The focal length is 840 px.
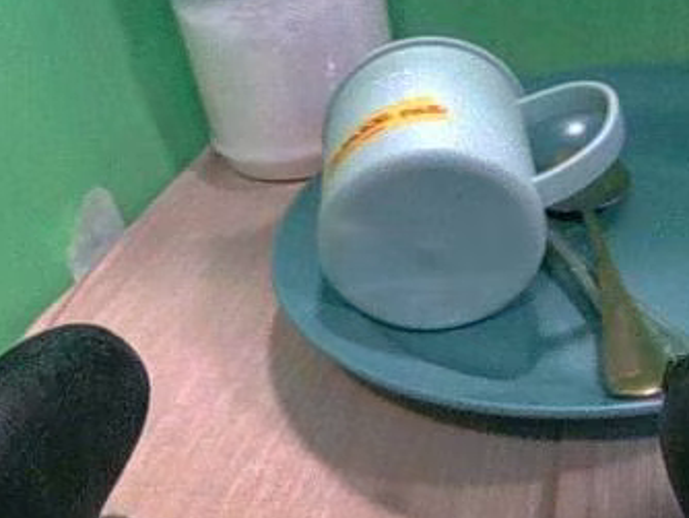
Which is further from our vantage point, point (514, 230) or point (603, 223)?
point (603, 223)

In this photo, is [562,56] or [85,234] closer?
[85,234]

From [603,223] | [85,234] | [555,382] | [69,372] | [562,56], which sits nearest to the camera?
[69,372]

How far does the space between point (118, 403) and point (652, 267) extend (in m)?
0.242

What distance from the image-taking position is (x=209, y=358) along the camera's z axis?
31.2 centimetres

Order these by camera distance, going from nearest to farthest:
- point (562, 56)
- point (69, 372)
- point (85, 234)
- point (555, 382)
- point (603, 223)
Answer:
point (69, 372) → point (555, 382) → point (603, 223) → point (85, 234) → point (562, 56)

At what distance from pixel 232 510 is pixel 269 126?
0.699 feet

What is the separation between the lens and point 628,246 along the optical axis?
12.07 inches

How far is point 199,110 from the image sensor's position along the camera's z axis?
1.504ft

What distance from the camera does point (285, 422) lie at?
27.4 centimetres

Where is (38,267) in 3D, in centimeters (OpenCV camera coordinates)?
(-13.4, 0.4, 36.5)

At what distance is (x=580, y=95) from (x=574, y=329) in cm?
8.3

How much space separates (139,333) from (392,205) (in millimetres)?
133

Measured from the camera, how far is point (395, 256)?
0.268 m

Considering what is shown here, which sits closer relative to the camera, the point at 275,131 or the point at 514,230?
the point at 514,230

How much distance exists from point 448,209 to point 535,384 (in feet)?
0.194

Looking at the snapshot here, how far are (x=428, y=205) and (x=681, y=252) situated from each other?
102 mm

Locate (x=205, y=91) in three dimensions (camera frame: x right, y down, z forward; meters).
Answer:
(-0.069, -0.082, 0.417)

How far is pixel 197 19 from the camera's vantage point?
0.392 metres

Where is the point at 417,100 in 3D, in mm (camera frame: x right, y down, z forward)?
(23, -51, 275)

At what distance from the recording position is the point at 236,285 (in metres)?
0.349

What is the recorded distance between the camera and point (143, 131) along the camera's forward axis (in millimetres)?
423

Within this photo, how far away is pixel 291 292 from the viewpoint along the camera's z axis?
287 millimetres
